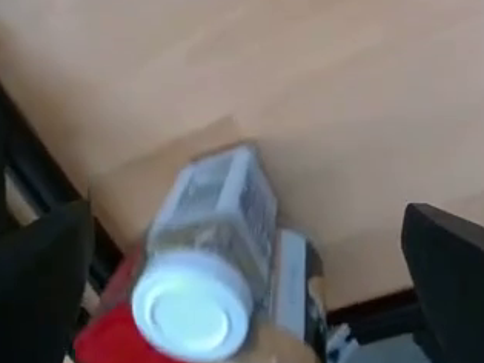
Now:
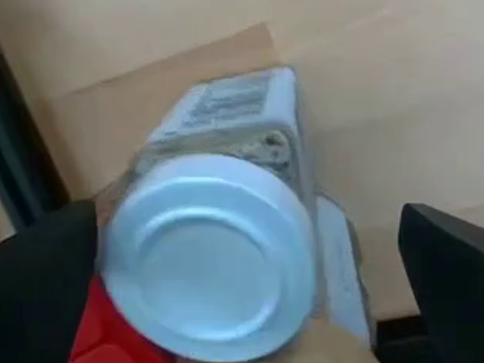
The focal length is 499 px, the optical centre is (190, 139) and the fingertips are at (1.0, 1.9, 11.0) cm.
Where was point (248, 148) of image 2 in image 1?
[207, 234]
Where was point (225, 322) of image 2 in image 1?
[205, 340]
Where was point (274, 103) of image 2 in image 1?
[226, 194]
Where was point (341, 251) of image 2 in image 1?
[295, 273]
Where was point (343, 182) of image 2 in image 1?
[307, 212]
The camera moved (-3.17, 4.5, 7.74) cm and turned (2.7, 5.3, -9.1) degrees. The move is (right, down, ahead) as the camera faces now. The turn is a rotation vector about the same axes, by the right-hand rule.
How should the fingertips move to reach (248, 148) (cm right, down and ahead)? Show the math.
In image 1: (207, 234)
Lens distortion: small
Corrected for the turn = (207, 234) rotated by (-2.7, -5.3, 9.1) degrees = (144, 257)
Shift in y = 257 − 148 = 109 px
Pixels from centre = 257 − 139 = 118 px
Depth = (focal length × move down − pixels from centre × move ahead) ÷ shift = (499 × 4.5 − 118 × 7.74) ÷ 109 = (2245.5 − 913.32) ÷ 109 = 1332.18 ÷ 109 = 12.2 cm
Right of the camera = (x − centre x) × depth ÷ focal length = (248 − 190) × 12.2 ÷ 499 = 1.4 cm
Down from the camera = (y − centre y) × depth ÷ focal length = (148 − 139) × 12.2 ÷ 499 = 0.2 cm
Offset = (right, down, depth) − fingertips = (1.4, 0.2, 12.2) − (1.0, 1.9, 11.0) = (0.4, -1.7, 1.2) cm
Is that point where the fingertips would close? no
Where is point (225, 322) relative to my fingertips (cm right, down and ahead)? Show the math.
In image 1: (205, 340)
Lens distortion: small
Corrected for the turn = (205, 340) rotated by (-2.7, -5.3, 9.1) degrees = (124, 365)
Shift in x = 124 − 225 = -101 px
Pixels from centre = 124 − 190 = -66 px
Depth = (focal length × move right − pixels from centre × move ahead) ÷ shift = (499 × (-3.17) − (-66) × 7.74) ÷ (-101) = (-1581.83 − (-510.84)) ÷ (-101) = -1070.99 ÷ (-101) = 10.6 cm
Right of the camera = (x − centre x) × depth ÷ focal length = (225 − 190) × 10.6 ÷ 499 = 0.7 cm
Down from the camera = (y − centre y) × depth ÷ focal length = (322 − 139) × 10.6 ÷ 499 = 3.9 cm
Offset = (right, down, depth) − fingertips = (0.7, 3.9, 10.6) − (1.0, 1.9, 11.0) = (-0.3, 2.0, -0.4) cm
Is that point where the fingertips would close? maybe
